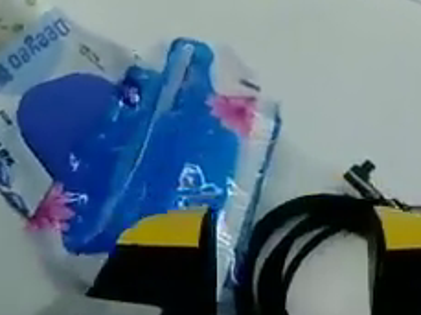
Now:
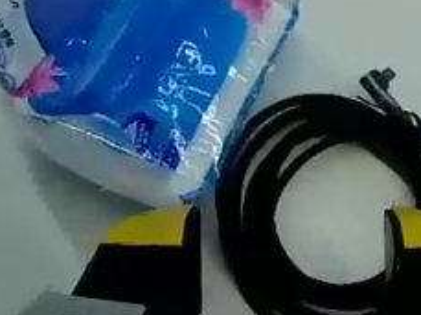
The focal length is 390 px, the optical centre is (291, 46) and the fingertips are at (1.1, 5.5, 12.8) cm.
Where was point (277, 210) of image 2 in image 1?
[284, 296]
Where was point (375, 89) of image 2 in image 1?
[359, 182]
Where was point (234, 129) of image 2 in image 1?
[241, 240]
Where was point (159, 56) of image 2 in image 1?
[164, 180]
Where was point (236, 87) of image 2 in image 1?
[237, 201]
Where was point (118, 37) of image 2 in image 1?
[132, 175]
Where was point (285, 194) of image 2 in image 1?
[293, 284]
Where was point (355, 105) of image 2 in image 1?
[344, 199]
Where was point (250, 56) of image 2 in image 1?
[245, 169]
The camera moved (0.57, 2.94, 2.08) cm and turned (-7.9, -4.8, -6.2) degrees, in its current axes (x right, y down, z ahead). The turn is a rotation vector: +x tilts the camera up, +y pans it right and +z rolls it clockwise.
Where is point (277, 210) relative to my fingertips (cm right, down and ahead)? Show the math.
Same point in image 1: (284, 296)
Lens distortion: too large to triangulate
Estimated depth ≈ 16.0 cm
Right of the camera ≈ -0.6 cm
Down from the camera ≈ 7.2 cm
Offset = (right, down, depth) - fingertips = (-0.6, 7.2, 16.0) - (1.1, 5.5, 12.8) = (-1.7, 1.7, 3.2) cm
Would closing now pinch that exact spot? no
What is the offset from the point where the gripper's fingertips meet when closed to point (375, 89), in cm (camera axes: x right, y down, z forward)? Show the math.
Same point in image 1: (359, 182)
Lens distortion: too large to triangulate
Estimated depth ≈ 18.8 cm
Right of the camera ≈ 4.2 cm
Down from the camera ≈ 2.1 cm
Offset = (right, down, depth) - fingertips = (4.2, 2.1, 18.8) - (1.1, 5.5, 12.8) = (3.1, -3.4, 6.0) cm
Would closing now pinch that exact spot? no
